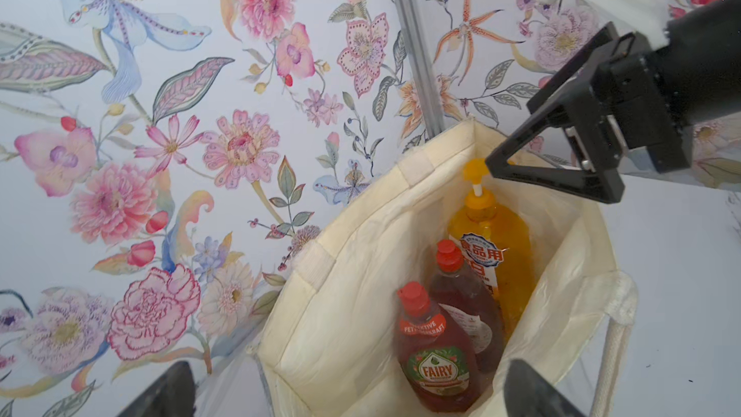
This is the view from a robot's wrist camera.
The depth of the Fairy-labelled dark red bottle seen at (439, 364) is 402 mm.
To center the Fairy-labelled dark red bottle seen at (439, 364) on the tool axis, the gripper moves 104 mm to the right and 267 mm down.
